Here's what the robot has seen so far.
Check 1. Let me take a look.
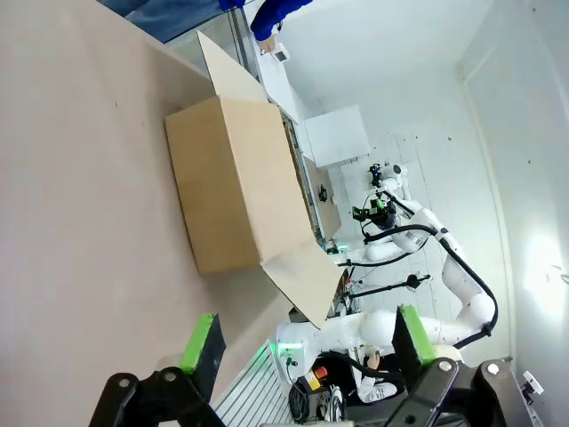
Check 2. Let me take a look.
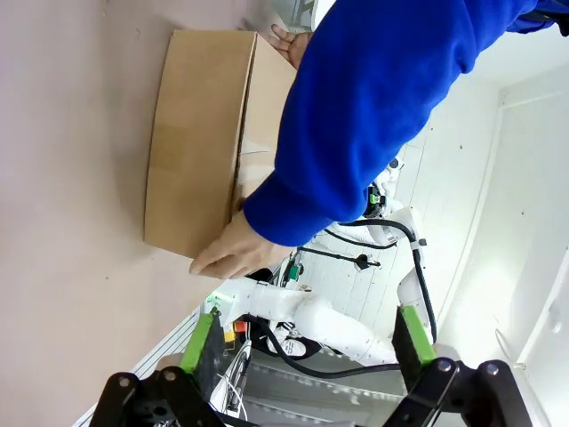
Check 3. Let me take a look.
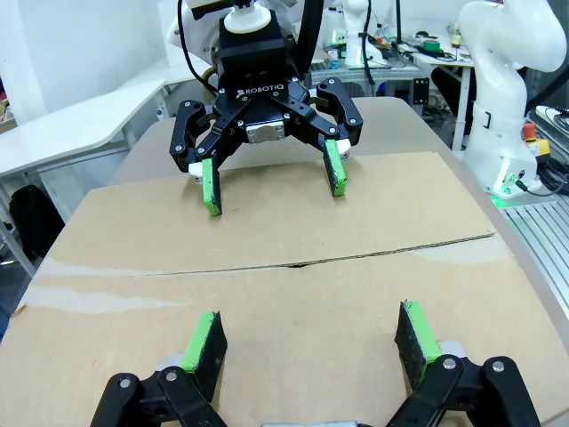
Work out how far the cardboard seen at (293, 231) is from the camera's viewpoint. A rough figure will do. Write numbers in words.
Twenty-one centimetres
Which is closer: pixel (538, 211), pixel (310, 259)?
Pixel (310, 259)
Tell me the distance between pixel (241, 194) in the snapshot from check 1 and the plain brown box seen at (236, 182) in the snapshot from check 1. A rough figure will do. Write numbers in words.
Two centimetres
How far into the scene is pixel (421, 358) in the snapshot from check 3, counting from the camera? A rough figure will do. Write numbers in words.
Nine centimetres
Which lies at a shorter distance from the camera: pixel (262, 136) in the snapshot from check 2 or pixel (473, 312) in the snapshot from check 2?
Pixel (262, 136) in the snapshot from check 2
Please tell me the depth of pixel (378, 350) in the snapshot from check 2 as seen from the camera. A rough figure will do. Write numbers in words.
Ninety-four centimetres
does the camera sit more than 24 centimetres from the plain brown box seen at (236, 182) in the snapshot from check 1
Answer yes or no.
Yes
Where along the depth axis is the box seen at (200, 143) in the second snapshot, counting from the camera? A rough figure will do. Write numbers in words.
Thirty-one centimetres
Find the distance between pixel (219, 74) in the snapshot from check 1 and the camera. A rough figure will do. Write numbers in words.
Forty-eight centimetres
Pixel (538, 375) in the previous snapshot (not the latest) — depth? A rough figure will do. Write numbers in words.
One hundred sixty centimetres
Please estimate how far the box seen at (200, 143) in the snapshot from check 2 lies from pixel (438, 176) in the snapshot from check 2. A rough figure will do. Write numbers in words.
Three hundred thirty-three centimetres
